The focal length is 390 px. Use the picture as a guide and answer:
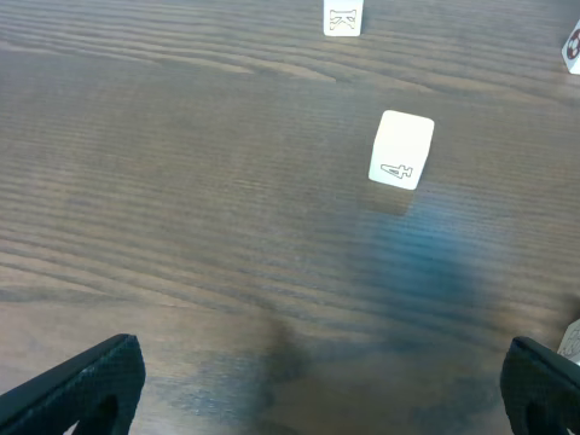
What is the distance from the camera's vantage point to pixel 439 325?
186 mm

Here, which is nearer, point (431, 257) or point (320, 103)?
point (431, 257)

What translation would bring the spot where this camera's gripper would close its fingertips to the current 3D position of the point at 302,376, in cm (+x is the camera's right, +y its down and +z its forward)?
(0.0, 3.9, 8.4)

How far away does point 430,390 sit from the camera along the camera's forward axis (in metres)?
0.172

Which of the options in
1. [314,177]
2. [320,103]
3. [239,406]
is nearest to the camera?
[239,406]

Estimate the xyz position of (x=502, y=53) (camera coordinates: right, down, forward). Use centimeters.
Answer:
(16.6, -12.8, 29.3)

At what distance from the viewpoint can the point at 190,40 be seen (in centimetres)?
31.7

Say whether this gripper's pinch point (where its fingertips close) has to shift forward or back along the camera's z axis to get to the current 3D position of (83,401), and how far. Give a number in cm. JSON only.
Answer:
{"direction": "back", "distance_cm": 1.8}

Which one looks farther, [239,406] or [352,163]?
[352,163]

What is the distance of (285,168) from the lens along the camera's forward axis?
243 millimetres

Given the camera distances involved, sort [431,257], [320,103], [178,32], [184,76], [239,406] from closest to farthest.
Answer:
1. [239,406]
2. [431,257]
3. [320,103]
4. [184,76]
5. [178,32]

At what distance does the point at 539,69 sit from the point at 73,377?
1.112ft

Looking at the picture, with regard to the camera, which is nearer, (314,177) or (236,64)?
(314,177)

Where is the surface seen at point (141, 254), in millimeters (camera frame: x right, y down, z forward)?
(-79, 20, 217)

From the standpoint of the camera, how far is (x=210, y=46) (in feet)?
1.022

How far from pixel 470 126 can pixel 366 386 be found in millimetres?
181

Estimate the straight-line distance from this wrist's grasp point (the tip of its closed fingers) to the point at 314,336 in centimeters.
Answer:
9.6

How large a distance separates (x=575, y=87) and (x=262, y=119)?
22.9 centimetres

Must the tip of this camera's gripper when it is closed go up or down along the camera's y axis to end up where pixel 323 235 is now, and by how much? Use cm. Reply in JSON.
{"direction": "up", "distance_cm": 2.4}

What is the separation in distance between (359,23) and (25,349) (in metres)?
0.300

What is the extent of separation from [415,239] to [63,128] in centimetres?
23.8

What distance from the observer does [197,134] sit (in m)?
0.262

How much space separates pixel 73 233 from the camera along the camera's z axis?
227 mm

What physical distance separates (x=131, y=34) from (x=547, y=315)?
352mm

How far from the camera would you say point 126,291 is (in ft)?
0.678

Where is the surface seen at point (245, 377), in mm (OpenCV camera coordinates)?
(-20, 73, 181)

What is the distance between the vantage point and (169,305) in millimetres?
202
